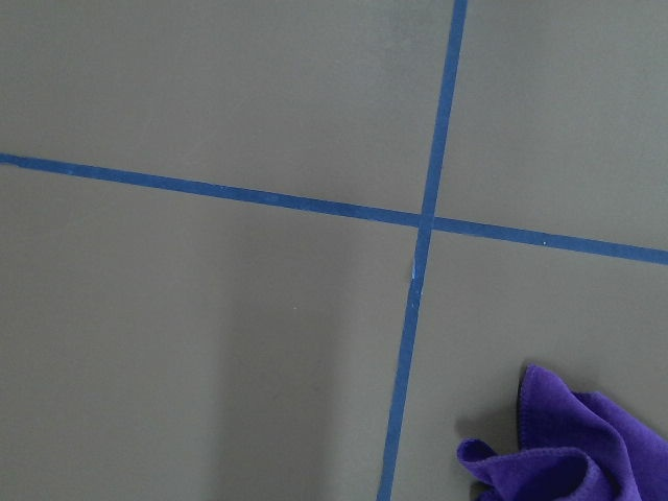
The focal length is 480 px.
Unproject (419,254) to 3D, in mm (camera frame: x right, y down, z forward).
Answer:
(63, 4, 364)

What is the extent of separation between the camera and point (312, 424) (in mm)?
365

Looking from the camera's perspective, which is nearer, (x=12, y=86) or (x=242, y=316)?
(x=242, y=316)

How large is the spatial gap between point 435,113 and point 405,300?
0.472 feet

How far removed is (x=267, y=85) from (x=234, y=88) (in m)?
0.027

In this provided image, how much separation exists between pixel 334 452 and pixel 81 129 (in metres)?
0.324

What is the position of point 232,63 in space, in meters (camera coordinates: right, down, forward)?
(-0.082, -0.147, 0.382)

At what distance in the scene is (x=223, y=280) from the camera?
37.6 centimetres

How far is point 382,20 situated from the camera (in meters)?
0.374

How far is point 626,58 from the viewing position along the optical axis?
0.358 metres

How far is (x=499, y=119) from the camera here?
36.3 cm

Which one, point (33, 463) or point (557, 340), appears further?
point (33, 463)

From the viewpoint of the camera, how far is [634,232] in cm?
35.2

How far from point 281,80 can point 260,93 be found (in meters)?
0.019

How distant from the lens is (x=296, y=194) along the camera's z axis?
37.4 cm

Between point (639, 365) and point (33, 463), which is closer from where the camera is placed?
point (639, 365)

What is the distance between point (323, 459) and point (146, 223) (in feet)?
0.748

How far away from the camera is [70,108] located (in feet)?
1.287

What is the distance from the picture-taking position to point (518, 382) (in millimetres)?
355

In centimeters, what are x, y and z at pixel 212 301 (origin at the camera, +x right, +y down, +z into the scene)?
(-9.6, 4.1, 37.6)

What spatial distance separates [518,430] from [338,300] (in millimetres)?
162
